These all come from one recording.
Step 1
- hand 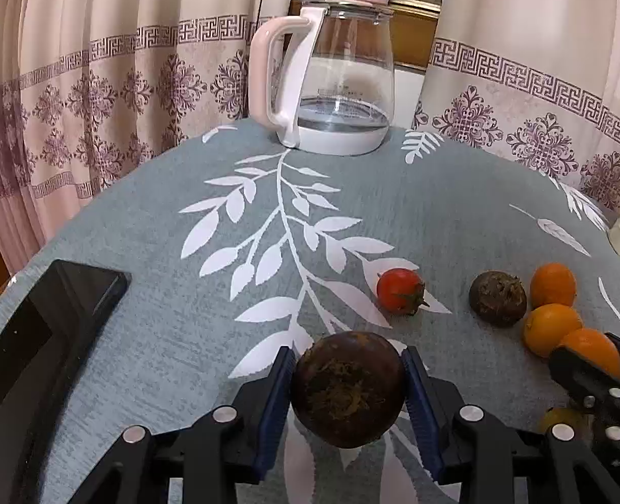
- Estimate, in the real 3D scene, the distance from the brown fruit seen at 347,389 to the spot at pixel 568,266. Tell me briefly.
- That's roughly 26.8 centimeters.
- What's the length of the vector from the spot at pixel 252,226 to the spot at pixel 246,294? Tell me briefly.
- It's about 6.5 centimeters.
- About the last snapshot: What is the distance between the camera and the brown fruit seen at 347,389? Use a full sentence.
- The camera is 9.5 centimeters from the brown fruit seen at 347,389.
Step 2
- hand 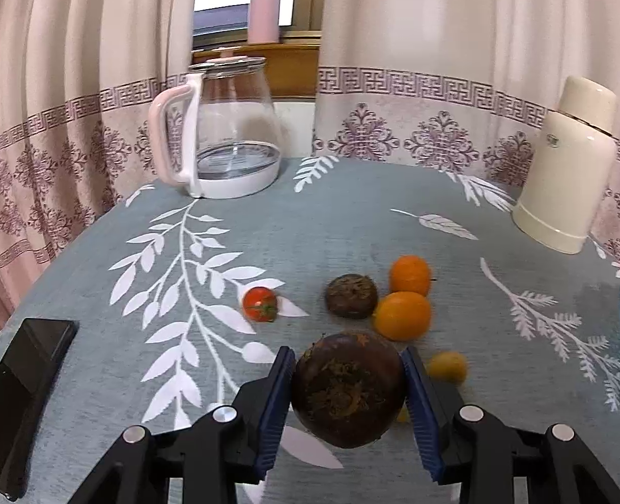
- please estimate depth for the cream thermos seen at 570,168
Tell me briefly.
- I'd estimate 28.6 centimeters.
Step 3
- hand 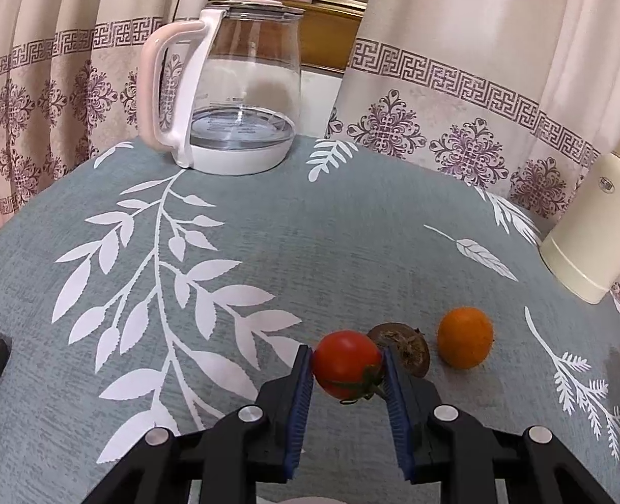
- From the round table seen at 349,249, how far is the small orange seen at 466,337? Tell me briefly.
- About 11.8 centimeters, straight-line.
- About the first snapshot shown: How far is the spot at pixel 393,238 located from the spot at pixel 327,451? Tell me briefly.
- Somewhere around 16.3 centimeters.
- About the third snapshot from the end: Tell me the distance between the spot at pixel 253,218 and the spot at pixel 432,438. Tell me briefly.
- Looks like 19.9 centimeters.
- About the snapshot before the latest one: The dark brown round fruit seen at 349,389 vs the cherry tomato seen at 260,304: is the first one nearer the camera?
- Yes
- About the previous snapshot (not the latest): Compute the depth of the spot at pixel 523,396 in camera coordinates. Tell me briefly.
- Roughly 16.5 centimeters.
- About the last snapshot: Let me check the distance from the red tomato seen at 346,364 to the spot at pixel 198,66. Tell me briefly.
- 28.8 centimeters or so.
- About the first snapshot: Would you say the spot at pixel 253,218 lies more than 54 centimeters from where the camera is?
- No
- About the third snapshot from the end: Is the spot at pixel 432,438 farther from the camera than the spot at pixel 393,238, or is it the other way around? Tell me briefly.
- That's the spot at pixel 393,238.
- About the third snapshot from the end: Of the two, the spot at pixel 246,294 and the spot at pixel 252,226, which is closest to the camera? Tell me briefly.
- The spot at pixel 246,294 is the nearer one.
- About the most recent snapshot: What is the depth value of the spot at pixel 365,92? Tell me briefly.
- Maybe 41.7 centimeters.
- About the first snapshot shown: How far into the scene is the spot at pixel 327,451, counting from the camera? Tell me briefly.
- That's 11.3 centimeters.
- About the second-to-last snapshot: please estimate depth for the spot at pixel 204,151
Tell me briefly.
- Looks like 38.6 centimeters.
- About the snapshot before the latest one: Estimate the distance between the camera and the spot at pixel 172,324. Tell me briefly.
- 22.6 centimeters or so.
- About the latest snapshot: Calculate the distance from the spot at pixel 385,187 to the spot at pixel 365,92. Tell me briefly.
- Looks like 17.1 centimeters.
